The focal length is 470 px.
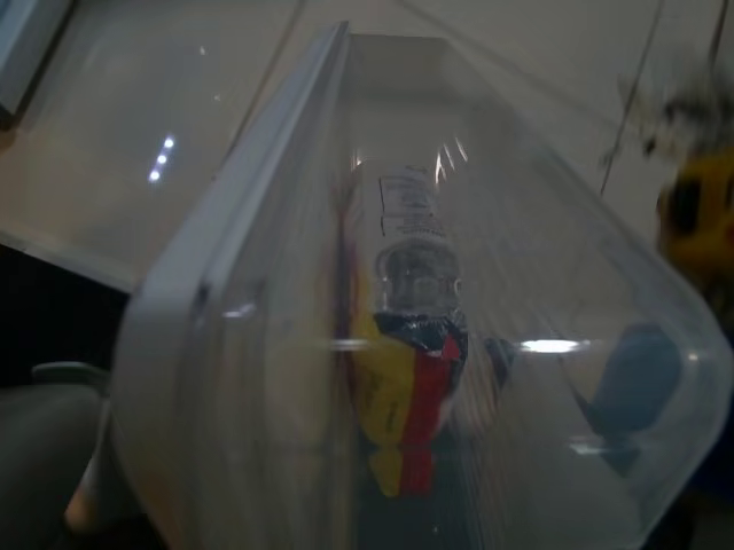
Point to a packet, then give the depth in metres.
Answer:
(406, 401), 0.185 metres

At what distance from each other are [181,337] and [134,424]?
0.02 metres

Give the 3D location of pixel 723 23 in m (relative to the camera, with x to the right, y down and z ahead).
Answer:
(0.687, -0.463, 0.884)

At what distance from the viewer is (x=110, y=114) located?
58.6 cm

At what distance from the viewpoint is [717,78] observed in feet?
2.79

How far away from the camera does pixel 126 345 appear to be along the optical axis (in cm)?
10.7

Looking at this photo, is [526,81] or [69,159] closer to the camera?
[69,159]

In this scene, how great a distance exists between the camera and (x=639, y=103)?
33.01 inches

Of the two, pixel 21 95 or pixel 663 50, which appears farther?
pixel 663 50

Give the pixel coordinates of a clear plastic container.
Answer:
(460, 285)

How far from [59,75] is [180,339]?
63.3 cm

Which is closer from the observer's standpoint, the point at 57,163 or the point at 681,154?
the point at 57,163

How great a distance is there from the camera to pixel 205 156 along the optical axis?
0.61 m

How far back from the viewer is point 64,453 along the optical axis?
111 millimetres

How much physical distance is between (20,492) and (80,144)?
0.58m

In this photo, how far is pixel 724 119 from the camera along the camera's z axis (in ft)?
2.75

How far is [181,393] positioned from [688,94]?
1.07m

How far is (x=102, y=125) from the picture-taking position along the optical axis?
0.58 m

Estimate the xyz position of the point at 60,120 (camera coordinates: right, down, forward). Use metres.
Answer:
(-0.372, -0.179, 0.569)
